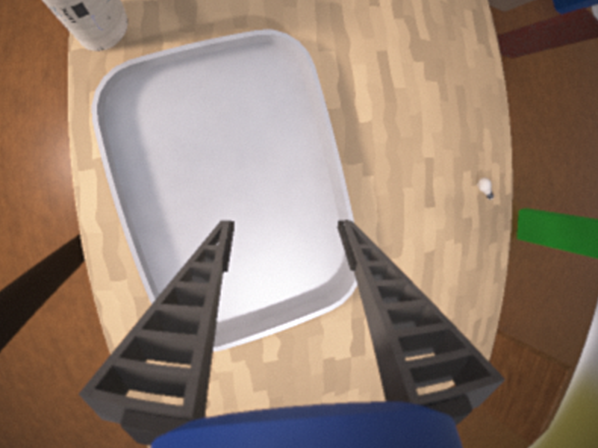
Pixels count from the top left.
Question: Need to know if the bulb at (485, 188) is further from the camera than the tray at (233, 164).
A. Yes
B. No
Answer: A

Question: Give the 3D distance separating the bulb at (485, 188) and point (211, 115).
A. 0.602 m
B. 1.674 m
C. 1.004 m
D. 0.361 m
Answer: D

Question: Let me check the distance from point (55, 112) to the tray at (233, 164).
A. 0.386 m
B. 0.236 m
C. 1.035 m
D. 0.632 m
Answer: C

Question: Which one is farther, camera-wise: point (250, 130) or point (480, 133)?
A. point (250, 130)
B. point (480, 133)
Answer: B

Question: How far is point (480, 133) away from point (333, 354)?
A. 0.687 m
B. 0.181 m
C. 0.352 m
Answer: C

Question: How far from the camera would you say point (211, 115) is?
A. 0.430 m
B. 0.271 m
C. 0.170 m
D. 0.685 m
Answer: B

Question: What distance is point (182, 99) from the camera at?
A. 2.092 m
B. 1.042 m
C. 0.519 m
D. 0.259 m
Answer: D

